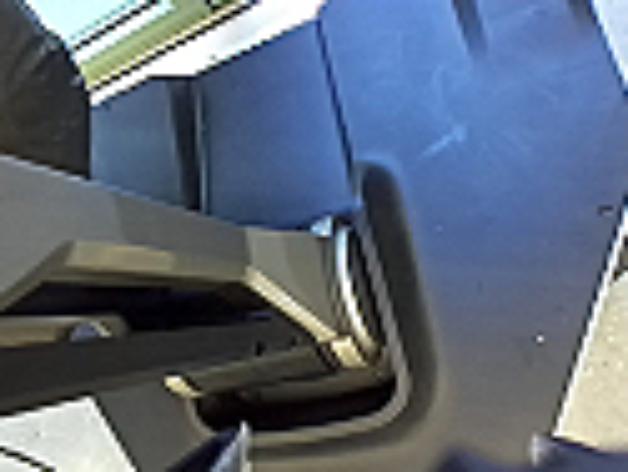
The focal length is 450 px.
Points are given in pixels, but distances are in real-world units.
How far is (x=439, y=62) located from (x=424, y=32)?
1.34 inches

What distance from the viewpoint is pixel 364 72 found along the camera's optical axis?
17.04 inches

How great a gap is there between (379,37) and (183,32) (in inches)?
18.59

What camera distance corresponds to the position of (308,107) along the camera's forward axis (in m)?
0.467

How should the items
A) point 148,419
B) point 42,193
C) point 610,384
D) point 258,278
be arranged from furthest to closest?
point 610,384 → point 148,419 → point 258,278 → point 42,193

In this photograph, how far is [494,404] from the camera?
1.137 ft

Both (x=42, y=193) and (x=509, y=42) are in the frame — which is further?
(x=509, y=42)

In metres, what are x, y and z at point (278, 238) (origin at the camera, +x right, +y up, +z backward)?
(-0.022, -0.002, -0.288)

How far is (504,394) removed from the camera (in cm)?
34.5

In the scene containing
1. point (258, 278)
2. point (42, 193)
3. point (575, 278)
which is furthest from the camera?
point (575, 278)

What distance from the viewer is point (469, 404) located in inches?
13.88

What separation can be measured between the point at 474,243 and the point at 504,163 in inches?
2.81

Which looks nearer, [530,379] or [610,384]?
[530,379]

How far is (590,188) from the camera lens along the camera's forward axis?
1.126ft

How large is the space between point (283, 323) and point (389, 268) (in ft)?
0.425

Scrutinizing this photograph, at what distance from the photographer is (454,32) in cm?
40.2

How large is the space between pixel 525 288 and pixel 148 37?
74.8cm

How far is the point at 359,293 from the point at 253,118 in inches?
10.33

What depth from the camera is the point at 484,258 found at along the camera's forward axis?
0.365 m

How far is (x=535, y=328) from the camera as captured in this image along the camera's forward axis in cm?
34.4

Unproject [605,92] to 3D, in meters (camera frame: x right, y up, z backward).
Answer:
(0.228, 0.112, -0.347)

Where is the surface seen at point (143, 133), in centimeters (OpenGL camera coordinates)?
(-20.0, 12.1, -54.4)
